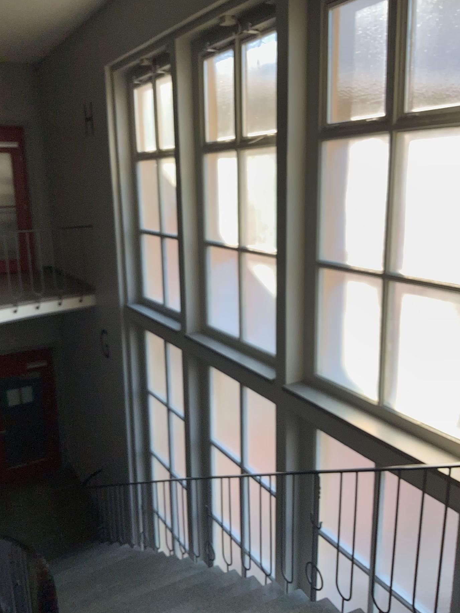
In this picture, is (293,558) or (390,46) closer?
(390,46)

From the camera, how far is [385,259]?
126 inches

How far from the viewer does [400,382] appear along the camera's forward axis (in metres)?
3.21

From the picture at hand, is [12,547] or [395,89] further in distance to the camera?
[12,547]

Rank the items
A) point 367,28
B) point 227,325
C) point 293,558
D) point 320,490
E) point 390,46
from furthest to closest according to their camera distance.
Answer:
1. point 227,325
2. point 293,558
3. point 320,490
4. point 367,28
5. point 390,46

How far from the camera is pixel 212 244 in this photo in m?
4.90

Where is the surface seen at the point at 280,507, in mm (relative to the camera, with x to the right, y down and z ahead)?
(403, 1615, 4366)

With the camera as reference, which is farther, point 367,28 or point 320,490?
point 320,490

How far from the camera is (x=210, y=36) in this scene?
438 centimetres

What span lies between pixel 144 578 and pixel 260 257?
3.03 meters

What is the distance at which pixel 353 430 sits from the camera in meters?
3.36

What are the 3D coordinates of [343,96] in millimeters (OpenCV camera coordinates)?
(755, -1402, 3606)

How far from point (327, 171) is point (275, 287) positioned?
2.92 feet

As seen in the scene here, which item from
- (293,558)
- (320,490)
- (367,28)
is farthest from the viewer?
(293,558)

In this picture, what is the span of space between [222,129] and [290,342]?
196 cm

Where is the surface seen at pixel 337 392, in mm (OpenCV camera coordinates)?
(739, 589, 3718)

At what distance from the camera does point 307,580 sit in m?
4.20

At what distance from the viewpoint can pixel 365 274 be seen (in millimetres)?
3375

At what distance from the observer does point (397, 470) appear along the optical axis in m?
3.16

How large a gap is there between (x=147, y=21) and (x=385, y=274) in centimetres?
342

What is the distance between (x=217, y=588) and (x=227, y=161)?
3.46 m

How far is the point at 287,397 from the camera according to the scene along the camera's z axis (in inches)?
158

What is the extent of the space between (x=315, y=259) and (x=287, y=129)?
90 cm
